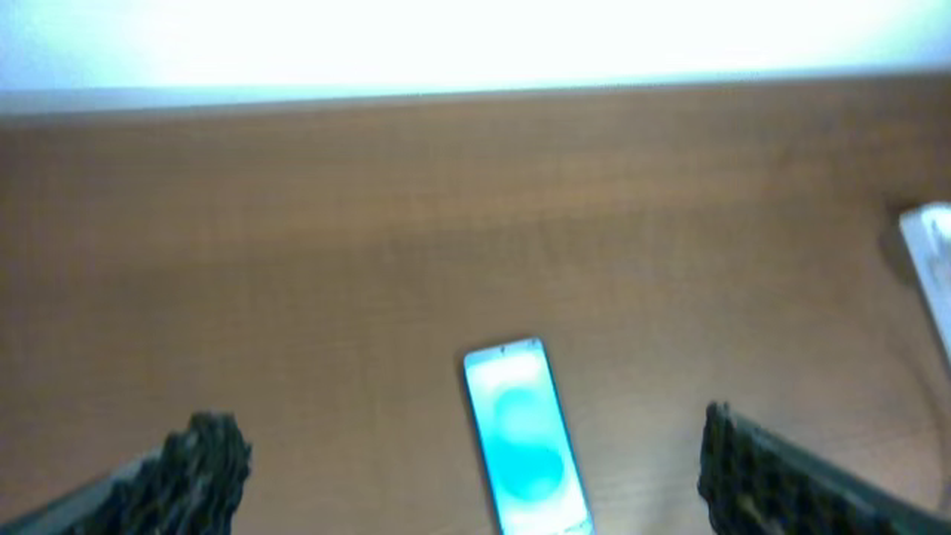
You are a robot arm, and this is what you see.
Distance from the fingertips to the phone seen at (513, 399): 325mm.
